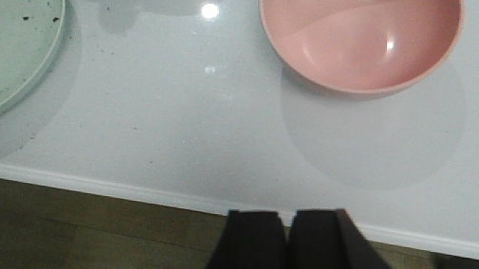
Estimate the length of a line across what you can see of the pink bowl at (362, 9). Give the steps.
Physical span: about 13.4 cm
Edges: (260, 6), (461, 6)
Apparent span = 461 - 260 = 201 px
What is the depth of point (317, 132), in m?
0.342
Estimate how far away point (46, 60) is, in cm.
33.8
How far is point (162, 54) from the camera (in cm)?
36.5
